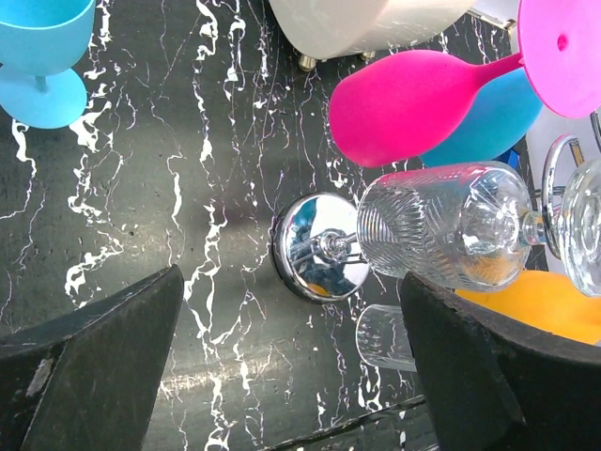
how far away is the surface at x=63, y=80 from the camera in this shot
Estimated at 14 in.

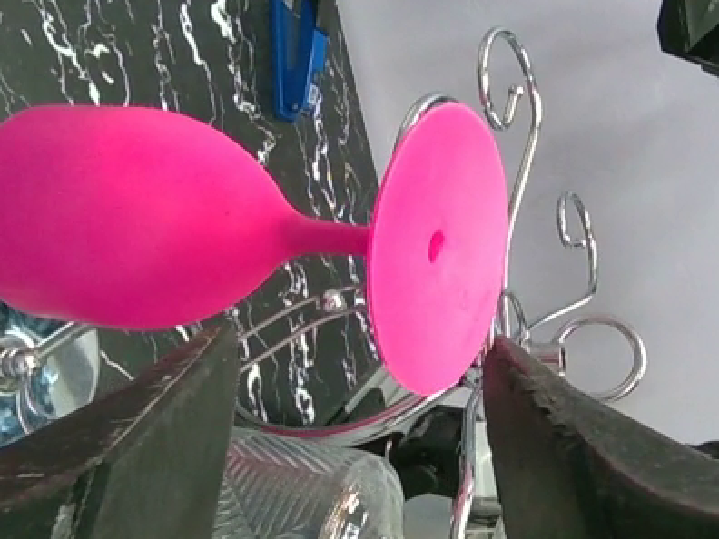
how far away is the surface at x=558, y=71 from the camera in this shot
Estimated at 32 in.

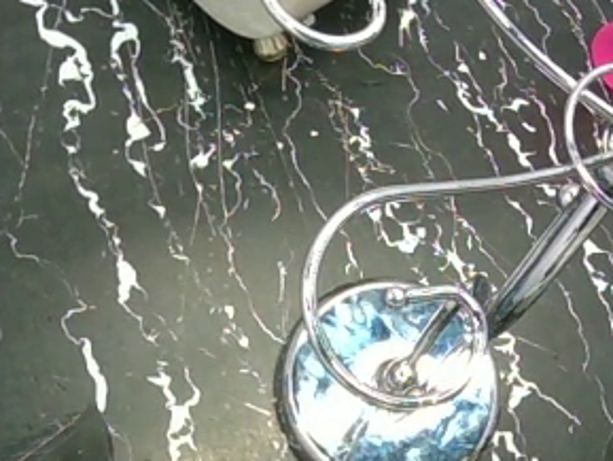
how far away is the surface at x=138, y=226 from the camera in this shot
Estimated at 22 in.

